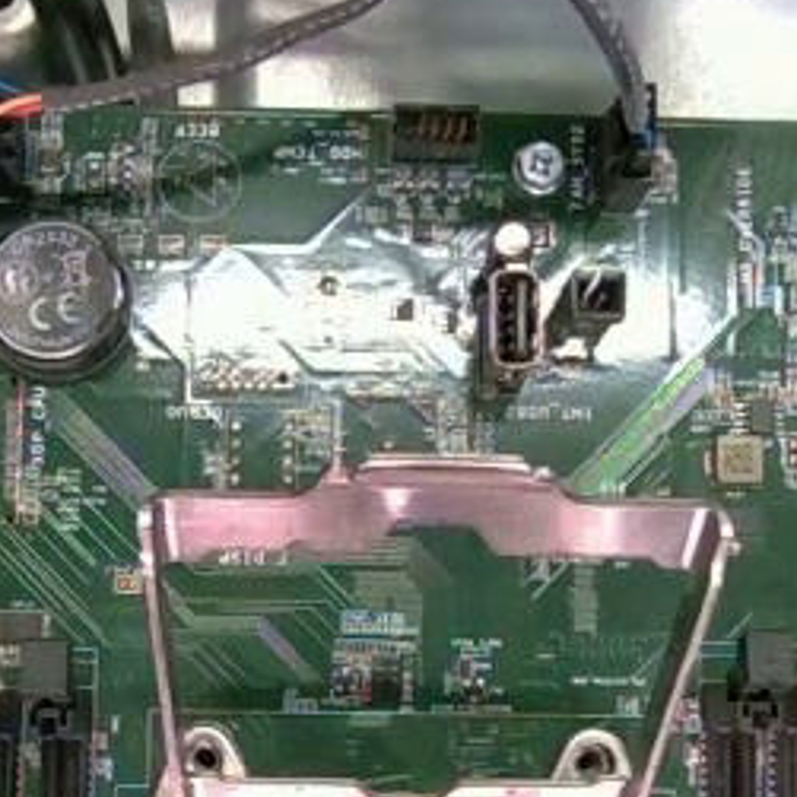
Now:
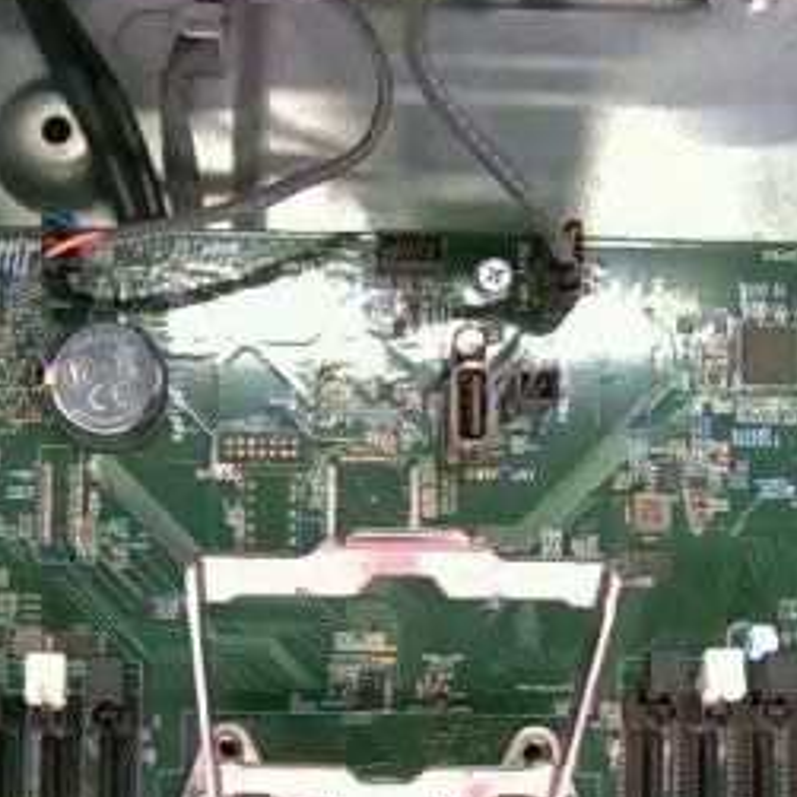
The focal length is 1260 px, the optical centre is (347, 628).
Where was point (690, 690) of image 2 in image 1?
[795, 683]
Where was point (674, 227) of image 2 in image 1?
[762, 108]
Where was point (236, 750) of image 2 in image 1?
[215, 761]
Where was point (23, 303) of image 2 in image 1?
out of view
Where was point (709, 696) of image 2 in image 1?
out of view
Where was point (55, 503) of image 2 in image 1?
out of view
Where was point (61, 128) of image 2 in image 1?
out of view
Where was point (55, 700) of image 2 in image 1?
out of view
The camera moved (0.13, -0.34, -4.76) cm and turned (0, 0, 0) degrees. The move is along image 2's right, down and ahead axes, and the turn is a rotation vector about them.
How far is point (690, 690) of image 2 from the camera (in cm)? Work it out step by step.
Same point in image 1: (795, 683)
Lens distortion: small
Without the rotation = (795, 683) rotated by (0, 0, 0) degrees = (795, 683)
Shift in x = 795 - 690 = 105 px
Pixels from centre = 795 - 347 = 448 px
Depth = (focal length · move right - pixels from centre · move ahead) / shift = (1260 · 0.13 - 448 · (-4.76)) / 105 = (163.8 - (-2132.48)) / 105 = 2296.28 / 105 = 21.9 cm
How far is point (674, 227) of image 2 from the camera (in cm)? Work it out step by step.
Same point in image 1: (762, 108)
Lens distortion: small
Without the rotation = (762, 108) rotated by (0, 0, 0) degrees = (762, 108)
Shift in y = 108 - 227 = -119 px
Pixels from centre = 108 - 628 = -520 px
Depth = (focal length · move down - pixels from centre · move ahead) / shift = (1260 · (-0.34) - (-520) · (-4.76)) / (-119) = (-428.4 - 2475.2) / (-119) = -2903.6 / (-119) = 24.4 cm
